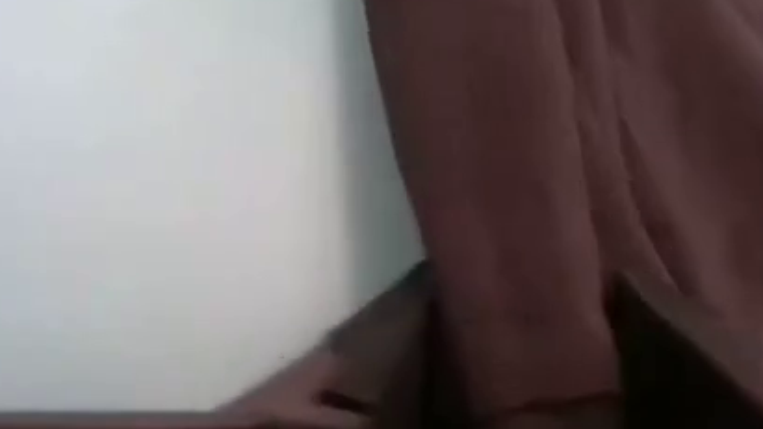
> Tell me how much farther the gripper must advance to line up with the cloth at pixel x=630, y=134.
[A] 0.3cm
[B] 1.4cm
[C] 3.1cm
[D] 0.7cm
C
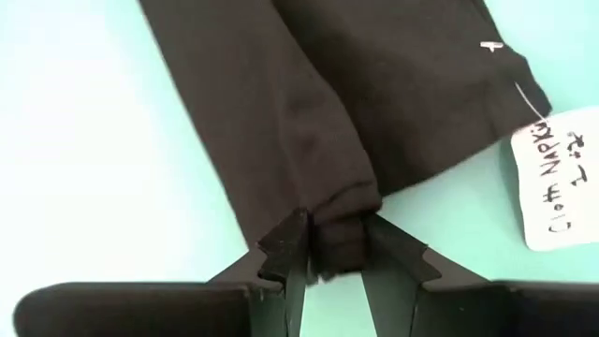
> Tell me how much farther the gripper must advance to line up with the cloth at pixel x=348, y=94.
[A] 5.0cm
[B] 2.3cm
A
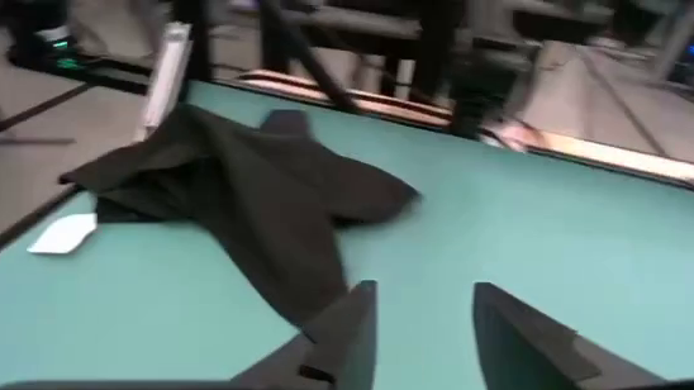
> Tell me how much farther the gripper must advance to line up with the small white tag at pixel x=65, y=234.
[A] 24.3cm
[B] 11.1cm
A
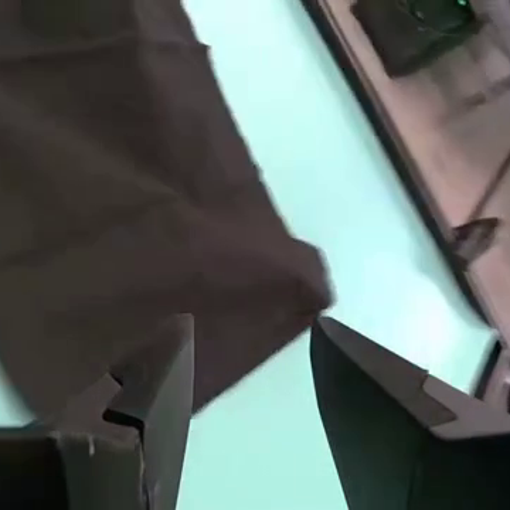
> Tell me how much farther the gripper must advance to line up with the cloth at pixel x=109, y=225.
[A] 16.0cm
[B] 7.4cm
A
